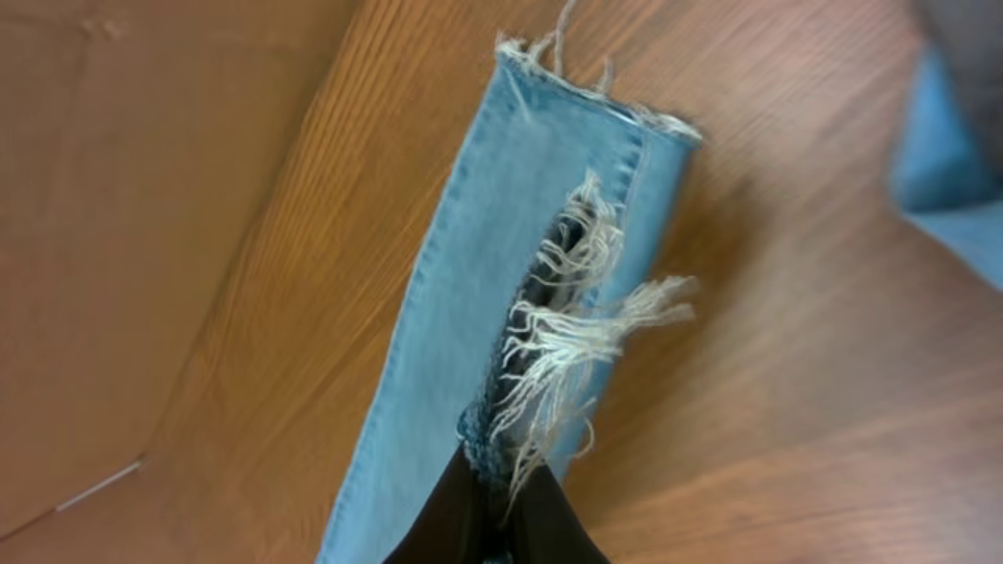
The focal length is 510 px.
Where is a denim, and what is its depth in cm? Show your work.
Pixel: (945, 187)
Edge pixels: (908, 109), (998, 289)
Size in pixels = sqrt((998 - 908)**2 + (289 - 109)**2) = 201 px
Real size ~ 7.5 cm
Depth = focal length * real size / size in pixels = 510 * 7.5 / 201 = 19.0 cm
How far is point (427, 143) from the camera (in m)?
0.346
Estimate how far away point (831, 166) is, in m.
0.218
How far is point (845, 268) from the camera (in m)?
0.224
